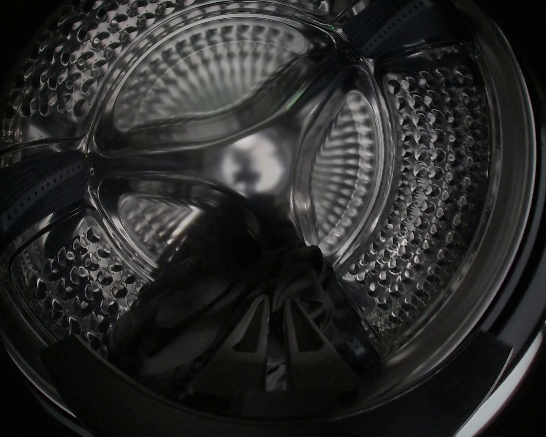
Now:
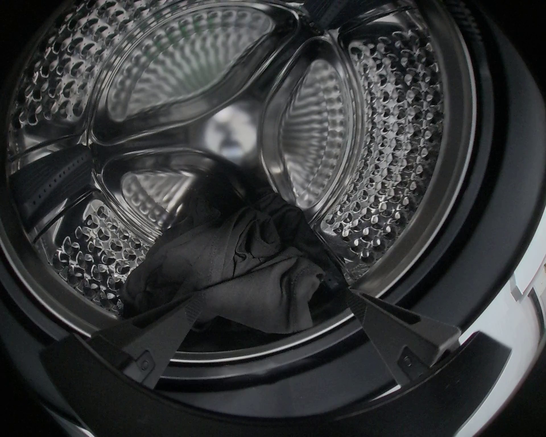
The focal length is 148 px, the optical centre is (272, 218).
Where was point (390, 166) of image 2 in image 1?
[424, 215]
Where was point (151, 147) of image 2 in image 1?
[157, 169]
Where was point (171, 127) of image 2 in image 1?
[184, 149]
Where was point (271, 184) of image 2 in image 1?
[295, 227]
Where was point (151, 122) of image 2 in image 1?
[162, 138]
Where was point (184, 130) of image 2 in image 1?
[199, 154]
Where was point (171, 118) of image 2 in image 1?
[186, 138]
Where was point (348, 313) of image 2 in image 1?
[384, 393]
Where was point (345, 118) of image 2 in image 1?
[375, 156]
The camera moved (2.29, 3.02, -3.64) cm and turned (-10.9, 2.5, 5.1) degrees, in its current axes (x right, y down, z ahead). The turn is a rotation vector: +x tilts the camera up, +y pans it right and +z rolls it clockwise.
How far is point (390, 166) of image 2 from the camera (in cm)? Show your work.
Match in image 1: (424, 215)
Lens distortion: too large to triangulate
Estimated depth ≈ 20.3 cm
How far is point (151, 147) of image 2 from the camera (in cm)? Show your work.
Match in image 1: (157, 169)
Lens distortion: too large to triangulate
Estimated depth ≈ 16.2 cm
